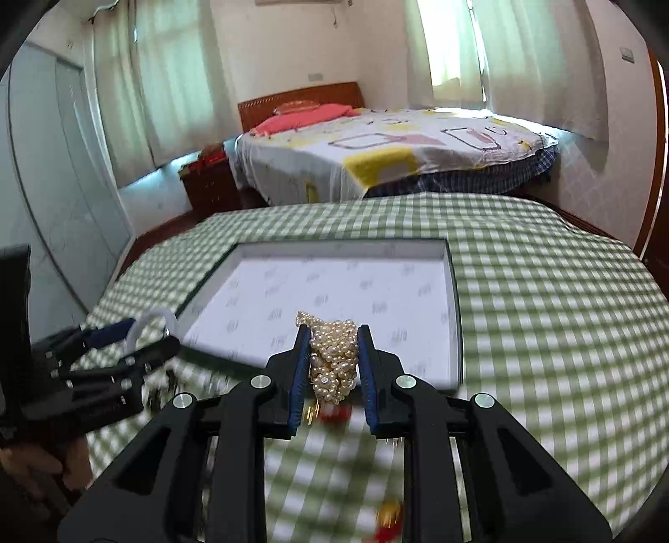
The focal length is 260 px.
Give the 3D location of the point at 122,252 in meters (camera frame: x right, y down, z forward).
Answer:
(-1.907, -0.147, 1.732)

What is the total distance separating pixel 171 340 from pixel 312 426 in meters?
0.135

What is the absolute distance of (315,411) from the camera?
199mm

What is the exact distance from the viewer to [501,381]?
18.4cm

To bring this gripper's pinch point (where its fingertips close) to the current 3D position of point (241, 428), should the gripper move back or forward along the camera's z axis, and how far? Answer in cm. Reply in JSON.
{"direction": "back", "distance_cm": 7.6}

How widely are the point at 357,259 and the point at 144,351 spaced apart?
0.294 meters

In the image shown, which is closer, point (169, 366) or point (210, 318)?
point (169, 366)

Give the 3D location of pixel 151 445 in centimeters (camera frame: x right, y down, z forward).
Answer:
(-4.7, 4.6, 4.2)

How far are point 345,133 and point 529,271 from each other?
3.087ft

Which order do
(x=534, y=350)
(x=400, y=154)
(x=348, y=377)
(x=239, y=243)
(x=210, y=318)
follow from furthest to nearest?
(x=400, y=154)
(x=239, y=243)
(x=210, y=318)
(x=534, y=350)
(x=348, y=377)

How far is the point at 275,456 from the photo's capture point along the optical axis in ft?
0.559

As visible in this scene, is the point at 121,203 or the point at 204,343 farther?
the point at 121,203

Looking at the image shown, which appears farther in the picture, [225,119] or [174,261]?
[225,119]

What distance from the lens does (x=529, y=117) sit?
99.7 centimetres

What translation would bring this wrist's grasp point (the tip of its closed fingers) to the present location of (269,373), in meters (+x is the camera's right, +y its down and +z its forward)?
(-0.023, -0.001, -0.047)

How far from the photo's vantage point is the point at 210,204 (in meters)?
2.041

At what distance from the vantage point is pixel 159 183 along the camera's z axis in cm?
199.3

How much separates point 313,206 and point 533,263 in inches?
18.05

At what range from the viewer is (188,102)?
1725 millimetres

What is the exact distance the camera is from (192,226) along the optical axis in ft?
6.700

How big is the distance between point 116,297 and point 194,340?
33.8 cm

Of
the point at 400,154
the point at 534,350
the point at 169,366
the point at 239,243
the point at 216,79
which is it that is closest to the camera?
the point at 534,350

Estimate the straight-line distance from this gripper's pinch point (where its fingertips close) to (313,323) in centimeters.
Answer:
1.8

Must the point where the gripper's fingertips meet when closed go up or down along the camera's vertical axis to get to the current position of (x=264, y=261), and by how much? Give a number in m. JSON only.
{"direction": "up", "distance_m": 0.049}

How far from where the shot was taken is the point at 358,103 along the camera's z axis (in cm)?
248.8

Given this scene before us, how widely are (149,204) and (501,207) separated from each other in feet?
9.080

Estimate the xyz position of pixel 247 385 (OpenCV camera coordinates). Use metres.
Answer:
(-0.028, 0.037, 0.072)
